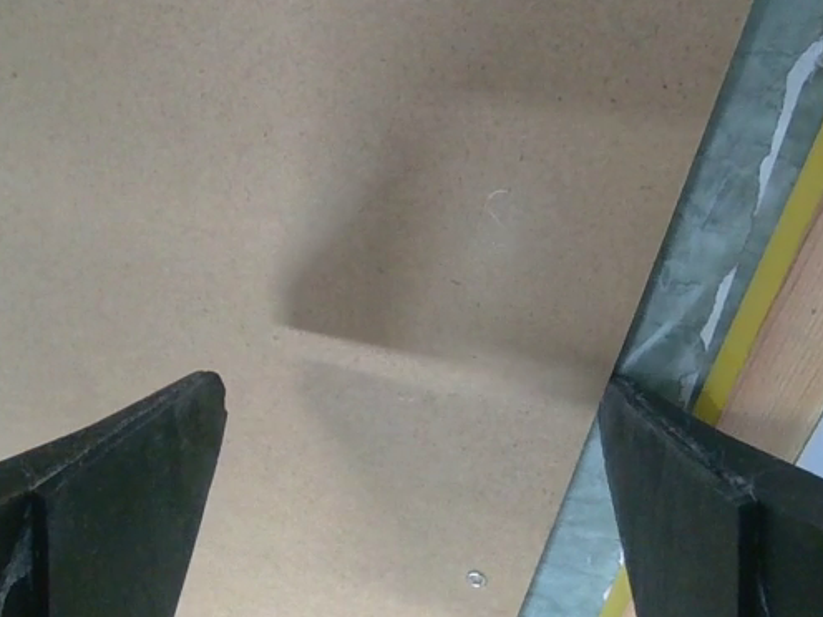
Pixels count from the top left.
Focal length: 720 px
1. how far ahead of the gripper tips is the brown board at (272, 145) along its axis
41 millimetres
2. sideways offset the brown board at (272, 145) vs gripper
30 millimetres to the left
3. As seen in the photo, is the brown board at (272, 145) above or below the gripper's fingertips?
above
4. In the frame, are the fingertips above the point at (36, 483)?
yes
